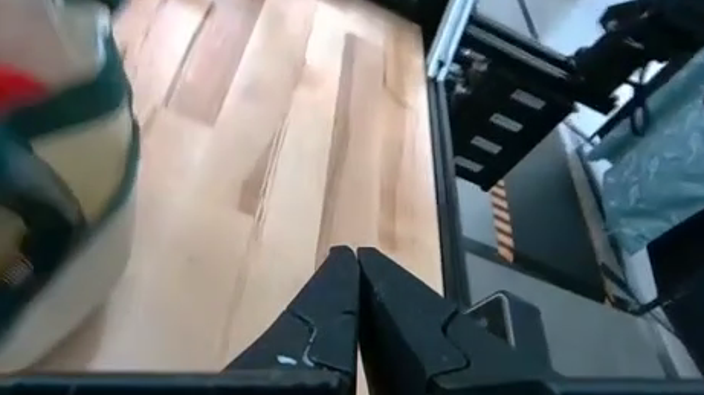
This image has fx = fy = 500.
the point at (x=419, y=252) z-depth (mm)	364
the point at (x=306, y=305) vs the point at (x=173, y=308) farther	point at (x=173, y=308)
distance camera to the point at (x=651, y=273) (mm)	2134
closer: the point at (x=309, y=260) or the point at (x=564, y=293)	point at (x=309, y=260)
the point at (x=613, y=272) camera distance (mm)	2132
